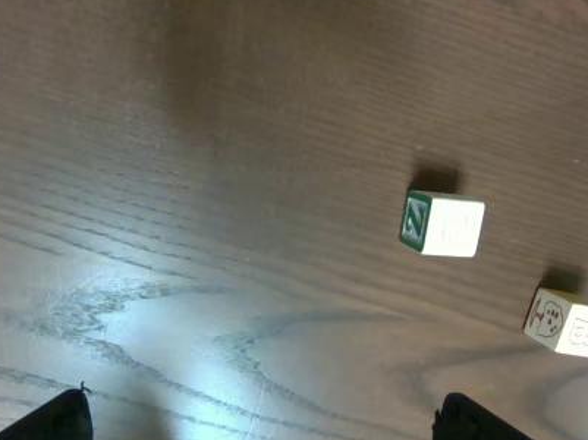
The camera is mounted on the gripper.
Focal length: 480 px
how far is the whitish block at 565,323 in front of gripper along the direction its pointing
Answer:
15.2 centimeters
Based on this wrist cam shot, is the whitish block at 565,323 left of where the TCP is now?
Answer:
nope
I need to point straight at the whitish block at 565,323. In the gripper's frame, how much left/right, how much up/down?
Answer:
17.1 centimeters to the right, 8.4 centimeters down
